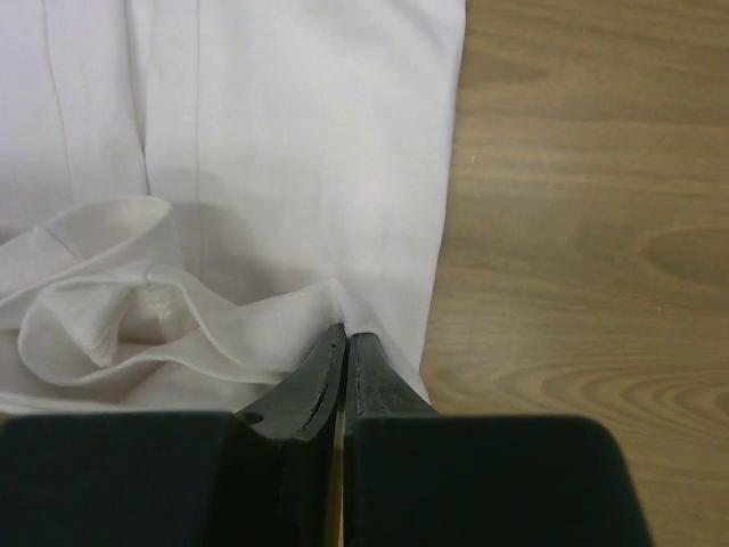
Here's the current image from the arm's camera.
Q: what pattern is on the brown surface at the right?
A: wood grain
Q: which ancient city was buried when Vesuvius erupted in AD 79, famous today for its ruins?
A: Pompeii
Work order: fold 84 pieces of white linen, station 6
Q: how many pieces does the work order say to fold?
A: It says to fold 84 pieces.
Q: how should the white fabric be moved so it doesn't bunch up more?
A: lift slowly, then lay flat
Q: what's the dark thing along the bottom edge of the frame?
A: It's a pair of black gripper fingers.
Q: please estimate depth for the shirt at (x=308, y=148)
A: 17.9 cm
